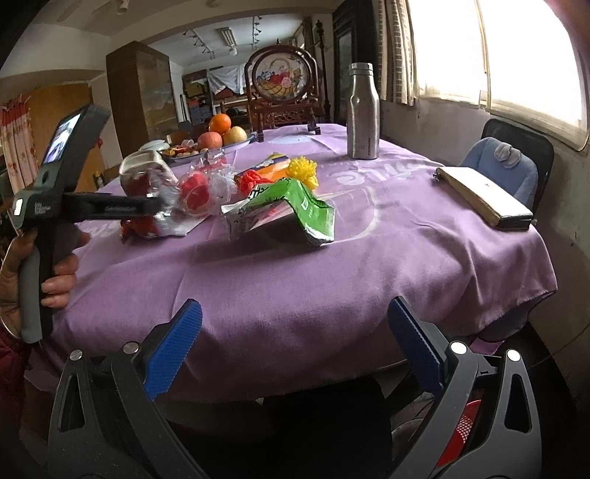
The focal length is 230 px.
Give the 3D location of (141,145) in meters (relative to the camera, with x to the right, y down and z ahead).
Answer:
(-1.774, -1.043, 2.017)

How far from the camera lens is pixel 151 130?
6.822 ft

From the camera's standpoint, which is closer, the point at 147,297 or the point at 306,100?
the point at 147,297

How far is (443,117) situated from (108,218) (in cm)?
152.5

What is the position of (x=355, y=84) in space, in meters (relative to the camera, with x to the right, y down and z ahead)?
(0.124, -0.314, 0.381)

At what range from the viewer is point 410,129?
1358mm

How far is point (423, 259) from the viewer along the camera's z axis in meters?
0.17

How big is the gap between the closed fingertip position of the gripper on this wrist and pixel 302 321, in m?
0.02

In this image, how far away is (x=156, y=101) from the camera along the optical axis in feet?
7.06

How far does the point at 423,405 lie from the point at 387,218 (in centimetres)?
85.5

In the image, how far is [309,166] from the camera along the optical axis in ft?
0.97

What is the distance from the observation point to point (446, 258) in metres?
0.17

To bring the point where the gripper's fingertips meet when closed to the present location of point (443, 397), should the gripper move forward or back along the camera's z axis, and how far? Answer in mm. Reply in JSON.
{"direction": "back", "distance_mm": 88}

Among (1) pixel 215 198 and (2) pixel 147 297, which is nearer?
(2) pixel 147 297

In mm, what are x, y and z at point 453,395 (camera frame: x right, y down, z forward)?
(46, 46, 41)

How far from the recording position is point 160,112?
7.625 feet

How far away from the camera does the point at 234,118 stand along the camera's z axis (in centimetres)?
362.1

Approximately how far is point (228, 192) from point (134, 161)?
13.6 centimetres

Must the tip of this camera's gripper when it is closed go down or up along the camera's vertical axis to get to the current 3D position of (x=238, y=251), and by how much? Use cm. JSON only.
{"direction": "up", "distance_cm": 2.3}

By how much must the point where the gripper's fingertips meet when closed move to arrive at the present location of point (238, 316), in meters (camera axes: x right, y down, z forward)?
(-0.039, 0.018, 0.014)

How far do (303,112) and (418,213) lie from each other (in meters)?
0.69

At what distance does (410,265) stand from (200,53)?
5.13 m

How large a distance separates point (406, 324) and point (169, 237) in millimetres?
270

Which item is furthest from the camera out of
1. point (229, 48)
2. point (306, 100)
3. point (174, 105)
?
point (229, 48)

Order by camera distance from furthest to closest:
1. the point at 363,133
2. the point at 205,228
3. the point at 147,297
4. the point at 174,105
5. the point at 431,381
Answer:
1. the point at 174,105
2. the point at 363,133
3. the point at 205,228
4. the point at 147,297
5. the point at 431,381

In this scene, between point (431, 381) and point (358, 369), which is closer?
point (431, 381)

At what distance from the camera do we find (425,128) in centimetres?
119.9
